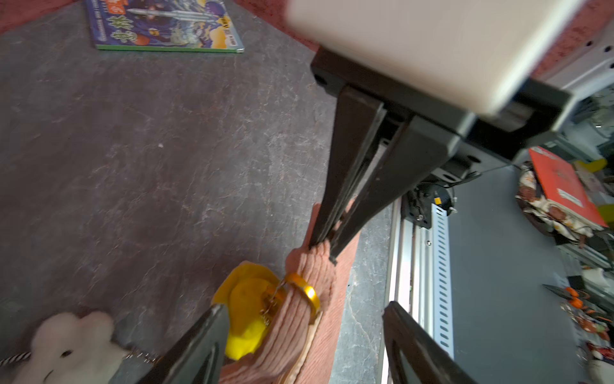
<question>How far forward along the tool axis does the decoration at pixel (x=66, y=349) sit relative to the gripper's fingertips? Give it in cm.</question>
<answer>6.0 centimeters</answer>
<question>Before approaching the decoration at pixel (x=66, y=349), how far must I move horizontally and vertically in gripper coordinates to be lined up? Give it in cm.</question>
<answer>left by 23.2 centimeters and down by 13.7 centimeters</answer>
